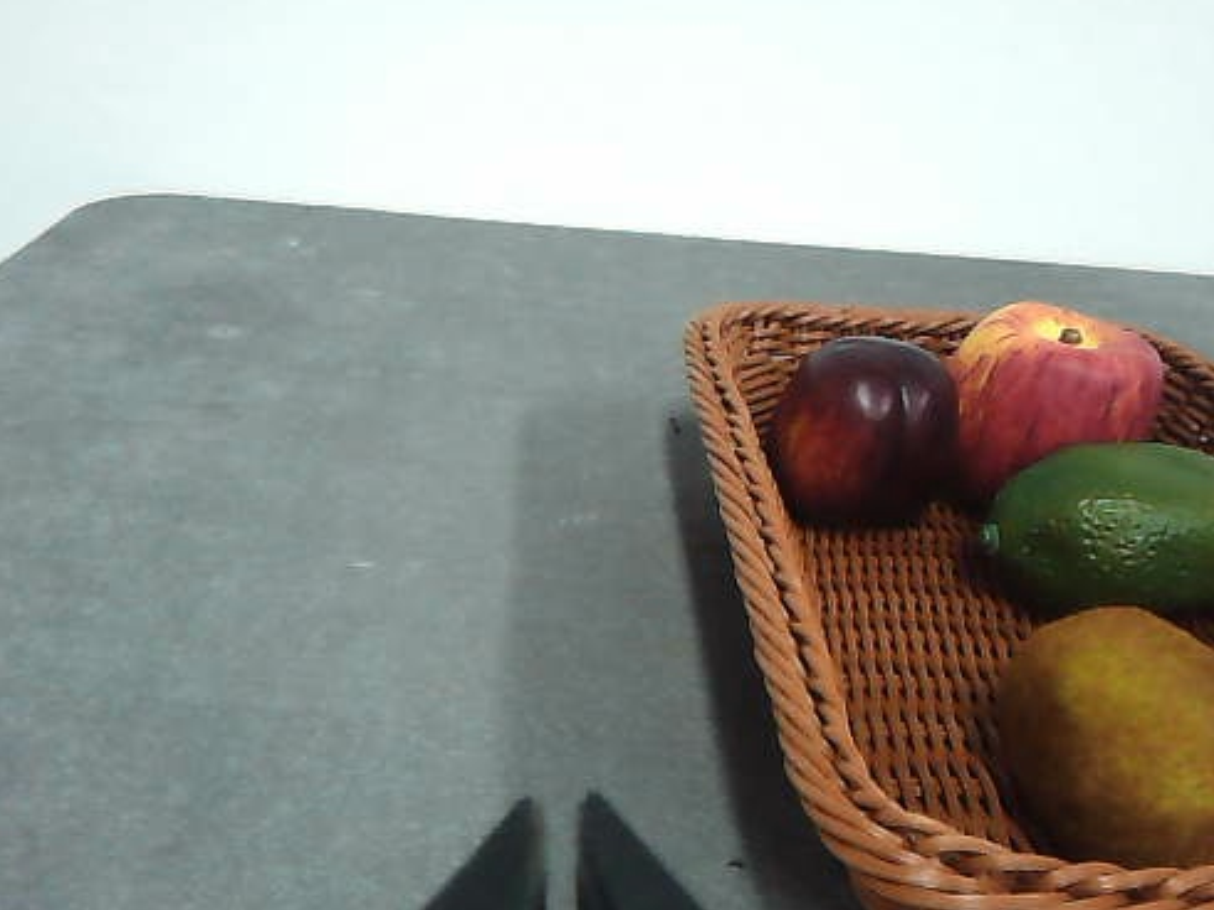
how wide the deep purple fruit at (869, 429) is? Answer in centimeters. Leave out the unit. 6.1
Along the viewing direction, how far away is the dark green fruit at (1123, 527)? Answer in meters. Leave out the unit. 0.328
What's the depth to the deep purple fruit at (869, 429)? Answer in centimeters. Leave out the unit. 36.5
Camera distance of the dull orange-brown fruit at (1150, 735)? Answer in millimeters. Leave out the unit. 246
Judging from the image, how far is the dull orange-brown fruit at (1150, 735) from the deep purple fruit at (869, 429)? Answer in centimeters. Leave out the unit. 14.7
